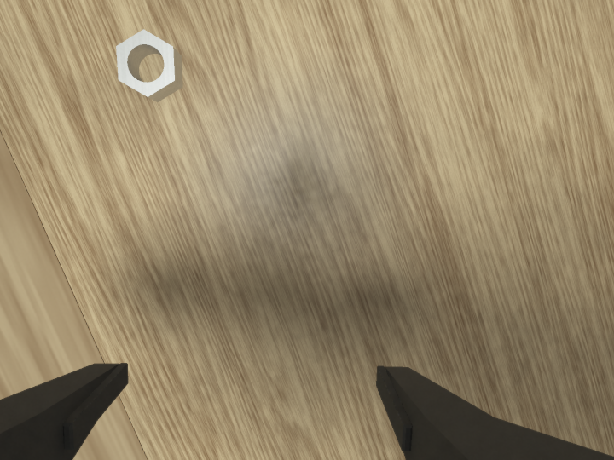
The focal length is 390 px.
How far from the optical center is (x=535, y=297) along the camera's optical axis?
214mm

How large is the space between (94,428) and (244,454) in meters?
0.084

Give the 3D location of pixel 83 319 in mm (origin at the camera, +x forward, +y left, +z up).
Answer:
(206, 119, -47)

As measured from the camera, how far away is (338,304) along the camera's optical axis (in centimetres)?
21.1

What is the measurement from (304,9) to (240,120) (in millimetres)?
62

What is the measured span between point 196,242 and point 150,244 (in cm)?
2.4

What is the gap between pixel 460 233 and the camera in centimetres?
20.7

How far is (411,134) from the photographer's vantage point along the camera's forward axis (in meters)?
0.199

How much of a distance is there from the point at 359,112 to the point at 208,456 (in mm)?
207

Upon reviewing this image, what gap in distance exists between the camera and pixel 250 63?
192 mm

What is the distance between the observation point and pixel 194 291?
20.7 centimetres

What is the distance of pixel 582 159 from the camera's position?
20.4cm

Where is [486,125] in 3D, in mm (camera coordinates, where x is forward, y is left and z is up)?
(200, -93, 54)

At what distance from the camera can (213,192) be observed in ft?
0.655

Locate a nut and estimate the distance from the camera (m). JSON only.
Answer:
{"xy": [135, 57], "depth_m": 0.183}

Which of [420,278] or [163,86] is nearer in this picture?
[163,86]

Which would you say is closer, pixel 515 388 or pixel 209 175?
pixel 209 175
